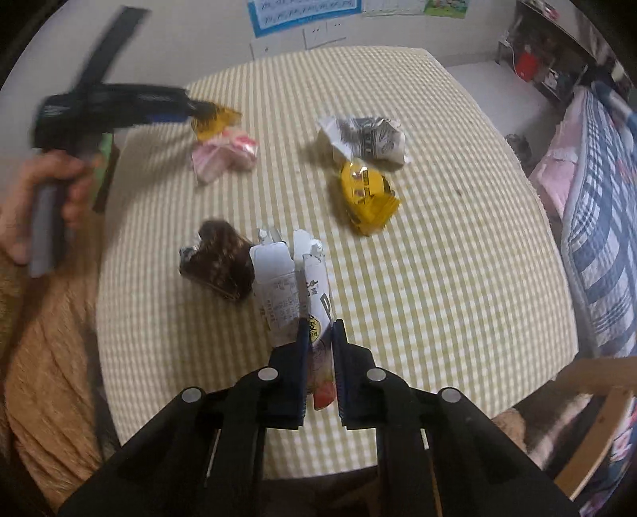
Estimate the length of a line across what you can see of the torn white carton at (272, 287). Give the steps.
Actual span ≈ 2.2 cm
Edge pixels: (252, 290), (296, 284)
Apparent span = sqrt((296 - 252)^2 + (290 - 284)^2) = 44 px
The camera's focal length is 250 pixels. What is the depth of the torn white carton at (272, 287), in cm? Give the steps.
Depth = focal length * actual span / apparent span = 250 * 2.2 / 44 = 12.5 cm
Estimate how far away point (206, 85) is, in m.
0.280
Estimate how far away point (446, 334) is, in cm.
17.2
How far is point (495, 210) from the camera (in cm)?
19.7
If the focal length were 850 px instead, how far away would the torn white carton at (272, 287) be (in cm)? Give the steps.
Depth = focal length * actual span / apparent span = 850 * 2.2 / 44 = 42.5 cm
